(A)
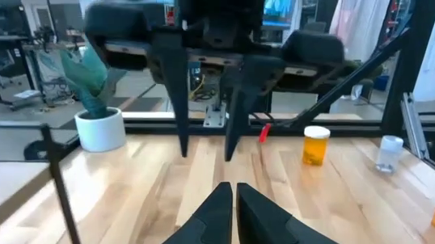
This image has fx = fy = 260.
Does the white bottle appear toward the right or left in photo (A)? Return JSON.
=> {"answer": "right"}
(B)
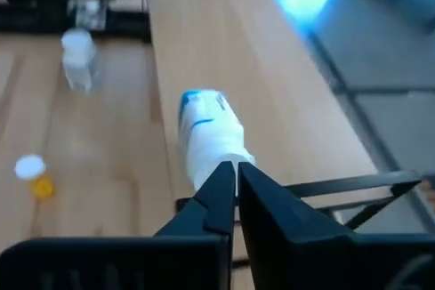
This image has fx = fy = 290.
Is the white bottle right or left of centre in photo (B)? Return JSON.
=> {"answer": "left"}
